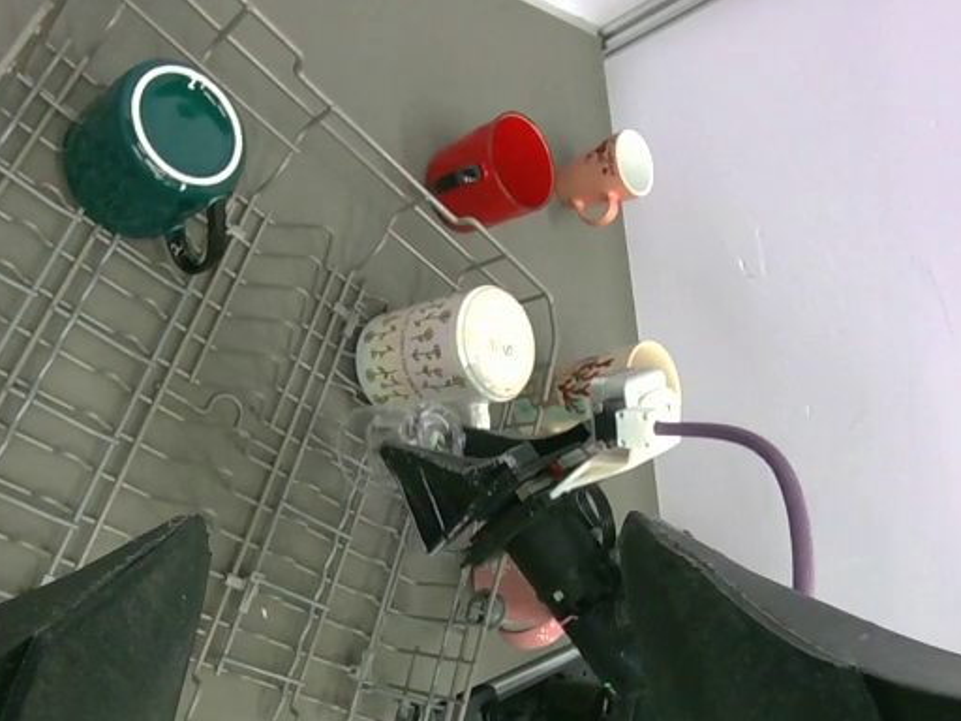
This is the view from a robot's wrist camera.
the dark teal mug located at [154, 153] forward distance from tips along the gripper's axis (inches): 11.9
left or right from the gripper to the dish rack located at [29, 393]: left
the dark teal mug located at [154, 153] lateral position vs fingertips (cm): 14.6 to the left
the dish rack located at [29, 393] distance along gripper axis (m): 0.220
